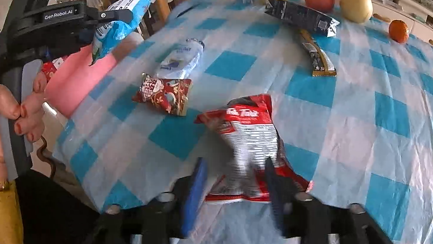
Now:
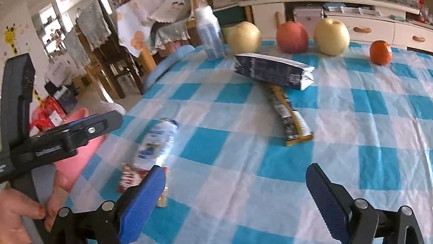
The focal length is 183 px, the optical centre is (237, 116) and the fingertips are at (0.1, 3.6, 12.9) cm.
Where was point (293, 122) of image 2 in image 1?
[319, 56]
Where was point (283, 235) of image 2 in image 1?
[309, 151]
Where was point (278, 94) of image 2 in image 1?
[305, 35]
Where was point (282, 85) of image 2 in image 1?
[309, 30]
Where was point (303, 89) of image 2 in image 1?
[328, 36]
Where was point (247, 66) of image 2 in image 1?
[278, 8]
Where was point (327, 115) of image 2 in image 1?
[348, 62]
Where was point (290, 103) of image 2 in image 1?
[316, 44]
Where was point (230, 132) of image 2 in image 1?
[258, 58]
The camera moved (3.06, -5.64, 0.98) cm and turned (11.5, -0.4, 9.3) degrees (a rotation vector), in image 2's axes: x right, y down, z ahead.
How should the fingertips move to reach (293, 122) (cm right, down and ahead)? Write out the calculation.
In image 1: (319, 56)
Lens distortion: too large to triangulate
Estimated depth ≈ 21.3 cm
Right of the camera ≈ 6.7 cm
Down from the camera ≈ 0.7 cm
Offset = (right, down, depth) - fingertips = (6.7, 0.7, 21.3) - (0.1, 3.6, 12.9) = (6.6, -2.9, 8.4) cm
Between the fingers? no
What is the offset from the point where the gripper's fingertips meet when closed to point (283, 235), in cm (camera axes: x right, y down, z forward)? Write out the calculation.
In image 1: (309, 151)
Lens distortion: too large to triangulate
Estimated depth ≈ 13.5 cm
Right of the camera ≈ 4.1 cm
Down from the camera ≈ 10.6 cm
Offset = (right, down, depth) - fingertips = (4.1, 10.6, 13.5) - (0.1, 3.6, 12.9) = (4.0, 7.0, 0.6) cm
Between the fingers? no
